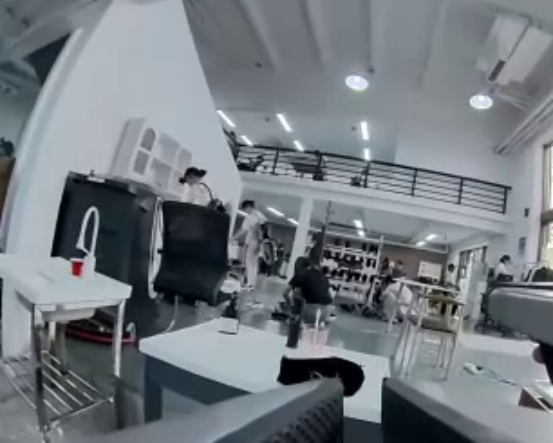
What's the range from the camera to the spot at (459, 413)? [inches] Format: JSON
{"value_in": 2.1}

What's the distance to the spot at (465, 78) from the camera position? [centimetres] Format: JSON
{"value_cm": 440.9}

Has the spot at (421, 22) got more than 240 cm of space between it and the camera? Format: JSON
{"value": true}

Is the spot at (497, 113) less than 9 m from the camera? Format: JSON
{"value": true}

